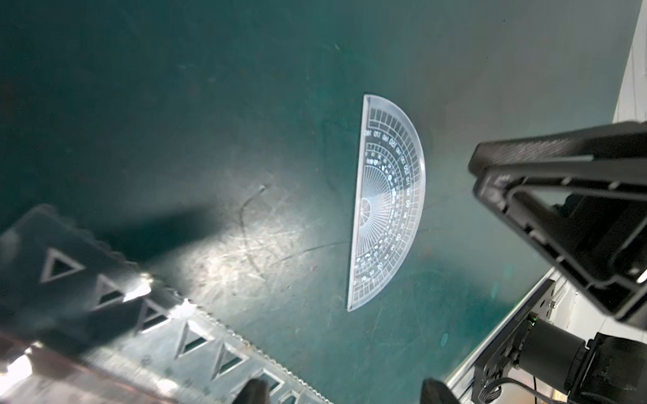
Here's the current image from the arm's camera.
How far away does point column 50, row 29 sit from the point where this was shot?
Roughly 3.2in
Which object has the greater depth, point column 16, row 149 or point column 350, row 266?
Point column 350, row 266
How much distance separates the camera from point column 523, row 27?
Roughly 8.5in
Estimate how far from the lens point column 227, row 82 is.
Roughly 4.3in
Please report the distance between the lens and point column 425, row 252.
Roughly 8.1in
